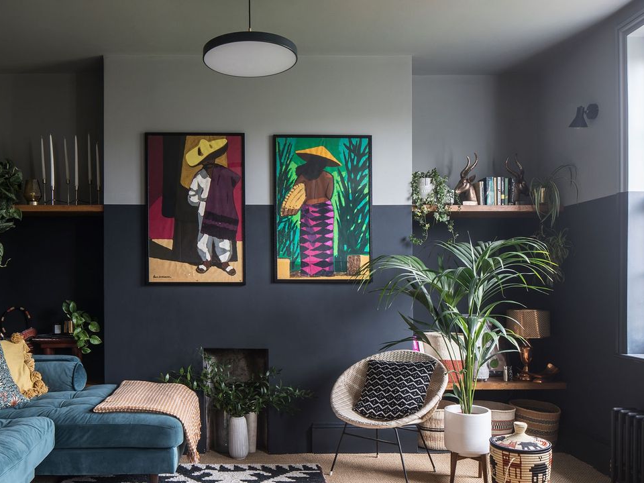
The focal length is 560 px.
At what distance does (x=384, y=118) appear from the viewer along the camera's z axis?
446 cm

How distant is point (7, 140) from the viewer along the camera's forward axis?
15.0 ft

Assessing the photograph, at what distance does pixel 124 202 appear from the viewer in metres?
4.27

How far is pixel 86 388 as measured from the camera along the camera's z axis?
400cm

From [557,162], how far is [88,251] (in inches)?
153

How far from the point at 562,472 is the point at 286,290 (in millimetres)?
2267

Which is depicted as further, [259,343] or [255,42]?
[259,343]

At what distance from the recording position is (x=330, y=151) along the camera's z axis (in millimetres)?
4396

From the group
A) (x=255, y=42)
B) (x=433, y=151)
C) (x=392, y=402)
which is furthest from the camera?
(x=433, y=151)

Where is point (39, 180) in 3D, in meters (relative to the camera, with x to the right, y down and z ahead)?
(-2.35, -0.51, 4.55)

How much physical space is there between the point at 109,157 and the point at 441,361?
2.96 meters

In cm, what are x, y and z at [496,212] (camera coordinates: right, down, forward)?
(135, -22, 449)

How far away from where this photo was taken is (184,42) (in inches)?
162

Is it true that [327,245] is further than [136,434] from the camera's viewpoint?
Yes

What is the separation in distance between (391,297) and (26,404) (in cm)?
264

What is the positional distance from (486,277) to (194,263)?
212cm

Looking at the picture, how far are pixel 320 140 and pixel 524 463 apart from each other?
260 centimetres

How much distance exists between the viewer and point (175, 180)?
4.30 metres

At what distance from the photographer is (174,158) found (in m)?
4.30

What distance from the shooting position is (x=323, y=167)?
438 cm

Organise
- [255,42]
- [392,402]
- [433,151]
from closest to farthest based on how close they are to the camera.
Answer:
[255,42] → [392,402] → [433,151]

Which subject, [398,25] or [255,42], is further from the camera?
[398,25]

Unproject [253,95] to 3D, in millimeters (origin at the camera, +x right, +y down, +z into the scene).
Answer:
(-541, -1143, 4385)
